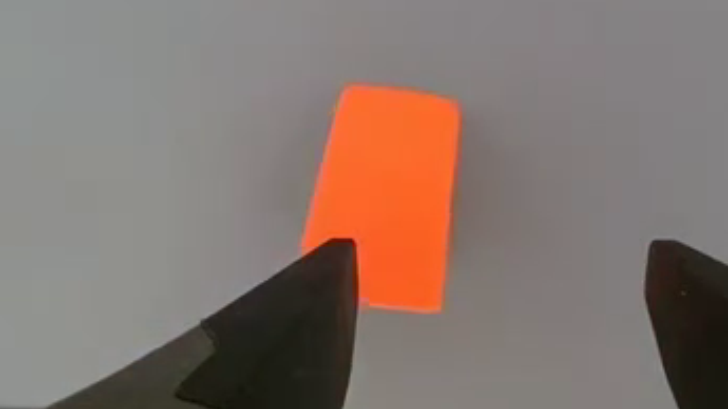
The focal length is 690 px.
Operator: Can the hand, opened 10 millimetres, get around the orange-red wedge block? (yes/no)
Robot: No.
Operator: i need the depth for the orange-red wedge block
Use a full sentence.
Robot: The camera is separated from the orange-red wedge block by 149 millimetres.
